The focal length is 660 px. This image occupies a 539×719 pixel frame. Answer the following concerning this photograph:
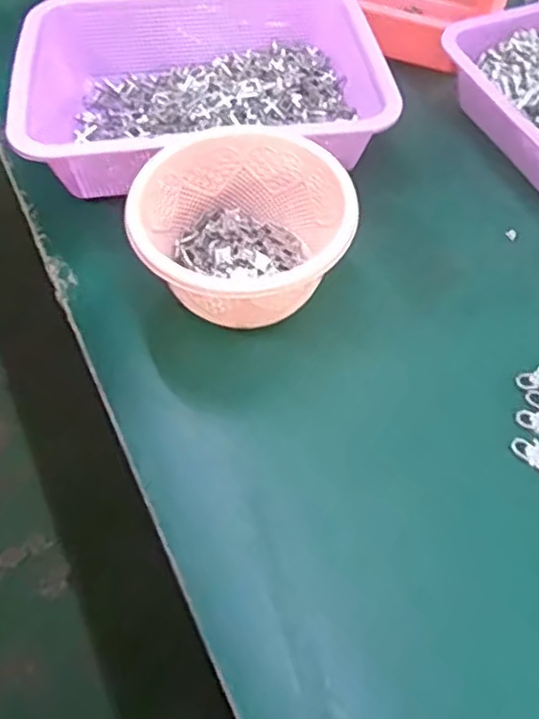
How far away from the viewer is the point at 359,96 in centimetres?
55.1

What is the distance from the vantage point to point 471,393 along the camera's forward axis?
0.461m

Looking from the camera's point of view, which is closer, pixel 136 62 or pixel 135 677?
pixel 136 62

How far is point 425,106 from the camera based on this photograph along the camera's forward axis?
2.014 ft

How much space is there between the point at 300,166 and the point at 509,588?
302 millimetres

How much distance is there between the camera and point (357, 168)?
555 millimetres

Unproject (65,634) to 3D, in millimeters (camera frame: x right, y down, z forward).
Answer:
(-295, 384, 1127)

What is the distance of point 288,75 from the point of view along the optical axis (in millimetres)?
596

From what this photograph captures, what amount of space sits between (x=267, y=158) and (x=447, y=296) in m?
0.173

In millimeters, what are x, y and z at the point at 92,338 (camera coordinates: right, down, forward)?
(-122, -21, 485)

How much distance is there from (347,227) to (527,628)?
0.808 ft

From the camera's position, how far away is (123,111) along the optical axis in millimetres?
592

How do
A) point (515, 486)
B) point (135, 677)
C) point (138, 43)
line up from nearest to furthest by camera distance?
point (515, 486)
point (138, 43)
point (135, 677)

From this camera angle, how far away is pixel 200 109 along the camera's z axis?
559 mm

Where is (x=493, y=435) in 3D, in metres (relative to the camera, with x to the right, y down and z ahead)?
(0.148, 0.045, 0.445)

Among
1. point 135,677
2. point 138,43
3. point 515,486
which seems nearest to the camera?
point 515,486

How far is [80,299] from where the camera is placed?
0.504 m

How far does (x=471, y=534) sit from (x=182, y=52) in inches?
19.73

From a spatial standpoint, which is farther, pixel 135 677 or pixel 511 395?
pixel 135 677

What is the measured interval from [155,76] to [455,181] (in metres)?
0.310

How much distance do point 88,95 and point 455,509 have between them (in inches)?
19.18

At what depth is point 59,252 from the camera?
0.522 m

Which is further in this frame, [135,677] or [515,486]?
[135,677]
